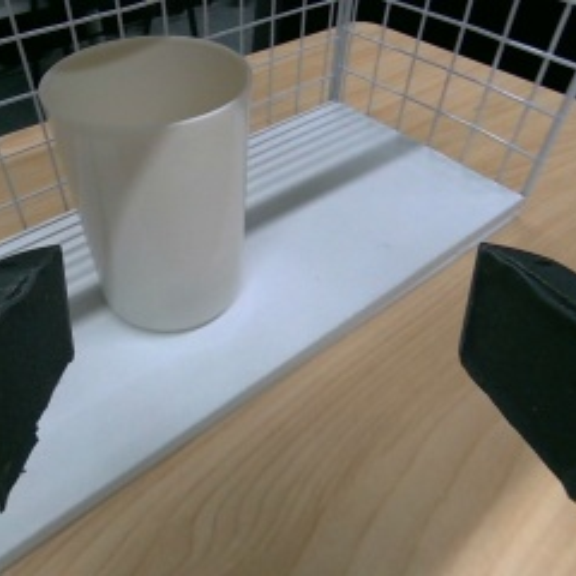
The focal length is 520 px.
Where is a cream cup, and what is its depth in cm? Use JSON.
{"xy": [152, 181], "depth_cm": 16.9}
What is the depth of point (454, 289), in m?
0.280
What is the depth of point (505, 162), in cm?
35.2
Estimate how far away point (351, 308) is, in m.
0.248
